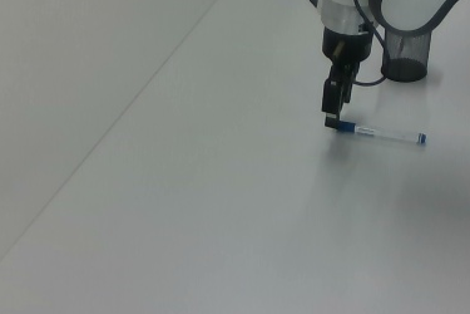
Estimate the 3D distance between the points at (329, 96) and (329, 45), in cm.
7.5
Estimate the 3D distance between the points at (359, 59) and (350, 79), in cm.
4.2
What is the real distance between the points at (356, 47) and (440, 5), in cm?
19.2
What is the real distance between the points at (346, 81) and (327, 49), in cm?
6.2
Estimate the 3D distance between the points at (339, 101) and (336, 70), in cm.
4.6
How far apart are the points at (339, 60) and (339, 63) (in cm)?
0.4
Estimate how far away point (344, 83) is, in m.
1.17
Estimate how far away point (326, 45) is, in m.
1.15
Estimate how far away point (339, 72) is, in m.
1.16
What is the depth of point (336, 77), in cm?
115.2
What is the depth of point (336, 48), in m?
1.13
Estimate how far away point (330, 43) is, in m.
1.14
